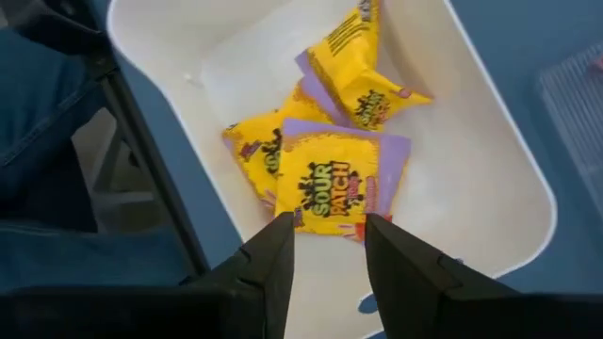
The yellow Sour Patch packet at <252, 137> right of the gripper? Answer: No.
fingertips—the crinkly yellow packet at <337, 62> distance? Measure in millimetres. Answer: 103 mm.
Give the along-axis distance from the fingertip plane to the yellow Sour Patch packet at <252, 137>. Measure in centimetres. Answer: 10.0 cm.
